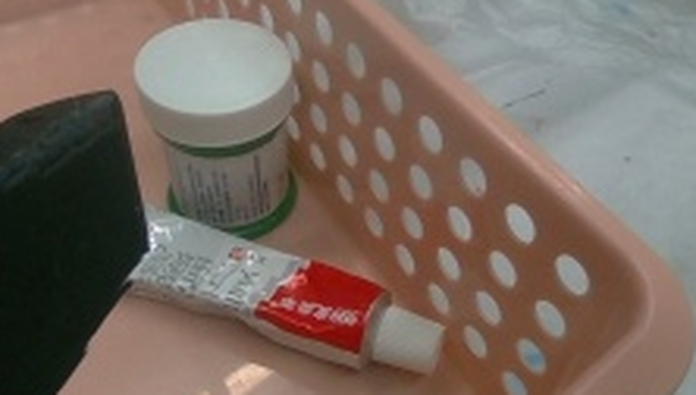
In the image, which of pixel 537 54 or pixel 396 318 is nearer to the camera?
pixel 396 318

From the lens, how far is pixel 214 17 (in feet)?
0.788

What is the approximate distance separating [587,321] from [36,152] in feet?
0.331

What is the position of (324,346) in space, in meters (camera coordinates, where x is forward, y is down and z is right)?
(0.181, 0.038, -0.005)

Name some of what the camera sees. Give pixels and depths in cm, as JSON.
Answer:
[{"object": "basket wall", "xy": [471, 236], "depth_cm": 15.5}, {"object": "white jar", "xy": [217, 111], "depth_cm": 17.4}]

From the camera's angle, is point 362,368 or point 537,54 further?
point 537,54

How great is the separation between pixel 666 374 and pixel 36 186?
0.297 feet

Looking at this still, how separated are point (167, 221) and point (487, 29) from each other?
16.0 centimetres

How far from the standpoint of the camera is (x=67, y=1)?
0.952 feet

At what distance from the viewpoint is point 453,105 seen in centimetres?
14.2

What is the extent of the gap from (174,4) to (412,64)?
0.508 feet

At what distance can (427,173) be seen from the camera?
0.160m

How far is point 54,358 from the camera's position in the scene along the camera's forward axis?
7.3cm

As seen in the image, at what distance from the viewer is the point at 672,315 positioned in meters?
0.108

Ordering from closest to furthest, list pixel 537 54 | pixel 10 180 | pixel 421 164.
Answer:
pixel 10 180 → pixel 421 164 → pixel 537 54

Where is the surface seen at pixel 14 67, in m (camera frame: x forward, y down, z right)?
(0.265, -0.048, -0.120)

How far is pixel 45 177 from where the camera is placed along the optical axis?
0.071 m

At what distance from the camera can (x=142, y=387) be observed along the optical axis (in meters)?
0.187
